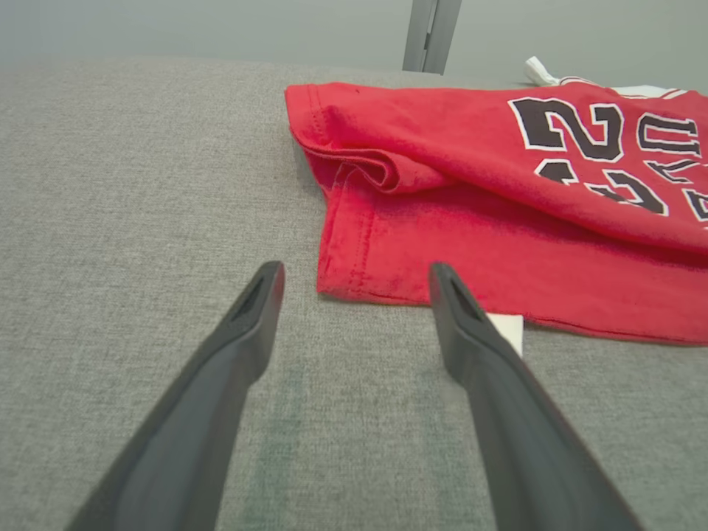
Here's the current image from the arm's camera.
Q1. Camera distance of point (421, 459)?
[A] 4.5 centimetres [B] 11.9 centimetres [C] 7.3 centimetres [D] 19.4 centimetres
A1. B

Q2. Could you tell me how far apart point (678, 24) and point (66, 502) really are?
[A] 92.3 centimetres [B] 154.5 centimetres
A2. A

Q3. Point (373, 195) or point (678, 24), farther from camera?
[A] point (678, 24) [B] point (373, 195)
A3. A

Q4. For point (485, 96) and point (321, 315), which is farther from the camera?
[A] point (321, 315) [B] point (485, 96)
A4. B

